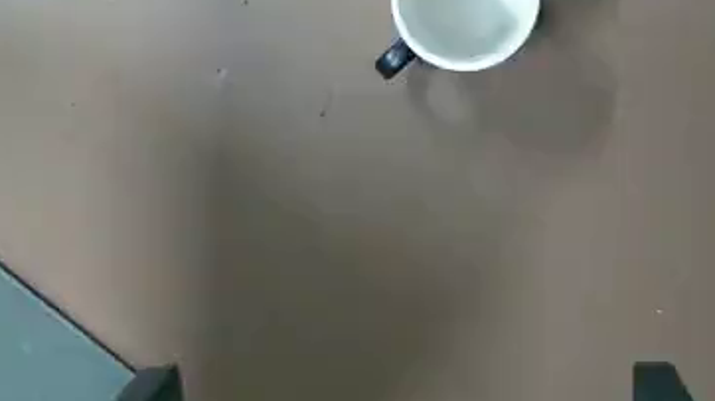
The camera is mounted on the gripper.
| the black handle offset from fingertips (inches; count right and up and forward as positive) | -1.2, +1.8, +14.4 |
